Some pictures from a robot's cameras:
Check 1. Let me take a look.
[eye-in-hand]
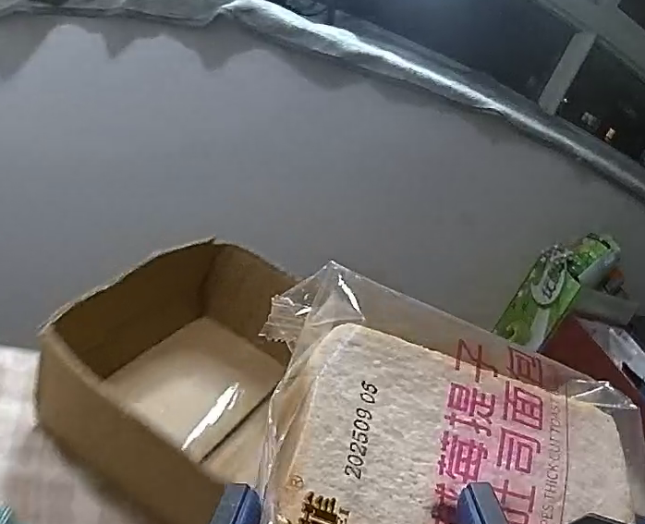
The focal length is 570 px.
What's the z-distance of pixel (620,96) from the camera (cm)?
approximately 173.9 centimeters
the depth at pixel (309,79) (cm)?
approximately 69.4 centimeters
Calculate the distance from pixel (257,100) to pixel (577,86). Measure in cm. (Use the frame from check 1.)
approximately 138.5 centimeters
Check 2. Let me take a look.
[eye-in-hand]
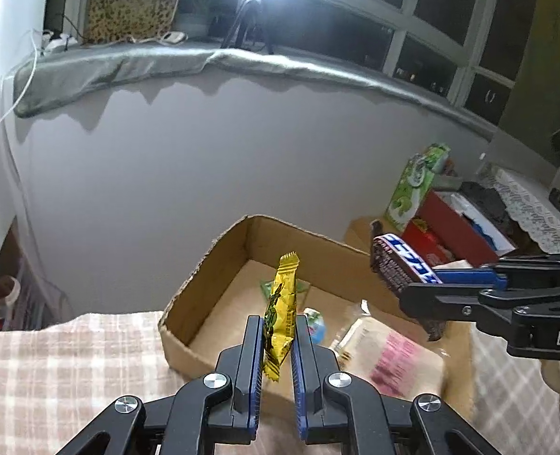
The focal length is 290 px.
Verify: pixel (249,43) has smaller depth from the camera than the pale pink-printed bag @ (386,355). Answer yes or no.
no
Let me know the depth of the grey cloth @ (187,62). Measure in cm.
approximately 46.5 centimeters
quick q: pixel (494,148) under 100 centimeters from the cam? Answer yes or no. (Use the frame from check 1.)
yes
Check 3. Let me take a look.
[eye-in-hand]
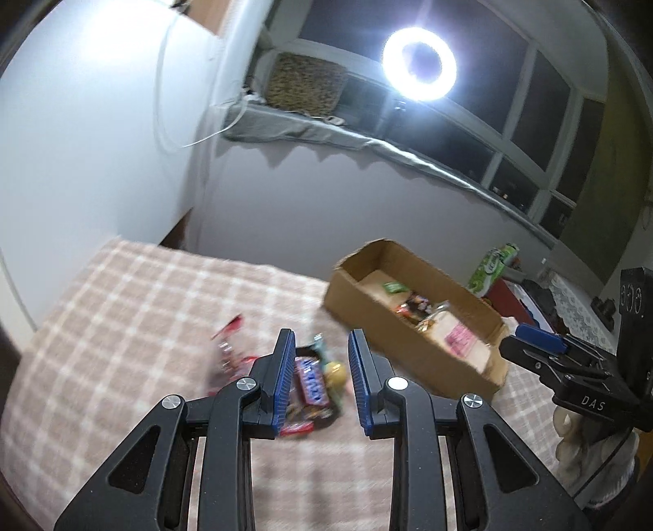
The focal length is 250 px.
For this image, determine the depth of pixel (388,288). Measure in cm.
approximately 38.9 centimeters
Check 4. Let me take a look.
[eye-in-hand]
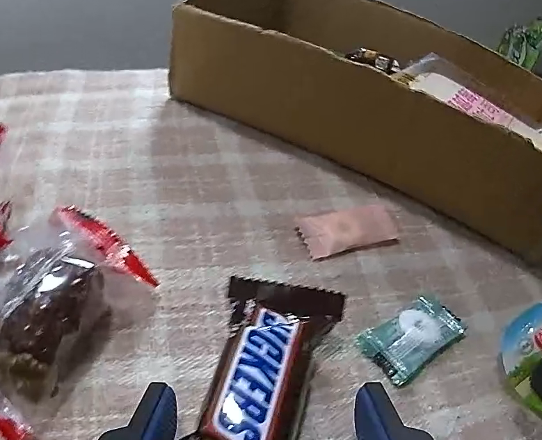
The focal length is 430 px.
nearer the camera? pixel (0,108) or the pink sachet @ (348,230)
the pink sachet @ (348,230)
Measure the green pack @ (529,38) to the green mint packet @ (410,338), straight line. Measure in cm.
approximately 92.1 centimeters
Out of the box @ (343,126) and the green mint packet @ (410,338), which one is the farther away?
the box
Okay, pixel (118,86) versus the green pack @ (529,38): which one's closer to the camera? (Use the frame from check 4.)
pixel (118,86)
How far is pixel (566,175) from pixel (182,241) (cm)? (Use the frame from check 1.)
approximately 61.7 centimeters
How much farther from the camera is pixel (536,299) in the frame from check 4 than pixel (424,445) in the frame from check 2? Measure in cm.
14.4 centimeters
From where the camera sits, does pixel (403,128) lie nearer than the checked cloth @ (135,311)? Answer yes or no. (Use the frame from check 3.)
no
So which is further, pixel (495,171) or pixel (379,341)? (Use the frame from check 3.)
pixel (495,171)
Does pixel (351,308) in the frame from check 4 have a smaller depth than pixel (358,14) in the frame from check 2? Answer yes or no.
yes
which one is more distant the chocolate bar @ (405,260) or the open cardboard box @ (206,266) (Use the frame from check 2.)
the open cardboard box
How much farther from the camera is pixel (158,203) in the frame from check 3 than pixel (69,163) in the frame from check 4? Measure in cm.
25.9 centimeters
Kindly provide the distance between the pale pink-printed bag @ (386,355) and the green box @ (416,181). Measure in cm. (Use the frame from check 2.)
approximately 76.0 centimeters
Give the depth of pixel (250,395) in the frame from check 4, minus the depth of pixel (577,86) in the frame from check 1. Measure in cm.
-155.9 centimeters
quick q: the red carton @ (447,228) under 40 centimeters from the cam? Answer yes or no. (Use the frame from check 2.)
no
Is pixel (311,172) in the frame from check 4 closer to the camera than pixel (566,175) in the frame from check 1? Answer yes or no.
yes
